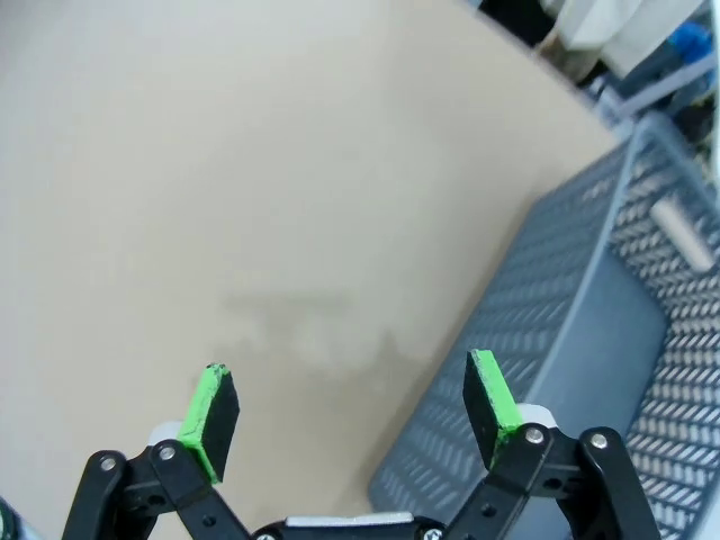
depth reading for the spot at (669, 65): 119.9 centimeters
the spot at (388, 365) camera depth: 28.2 centimeters
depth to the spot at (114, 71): 26.1 centimeters
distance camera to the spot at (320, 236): 28.1 centimeters
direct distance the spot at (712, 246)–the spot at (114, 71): 49.9 centimeters
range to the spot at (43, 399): 22.7 centimeters
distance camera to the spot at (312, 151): 28.6 centimeters
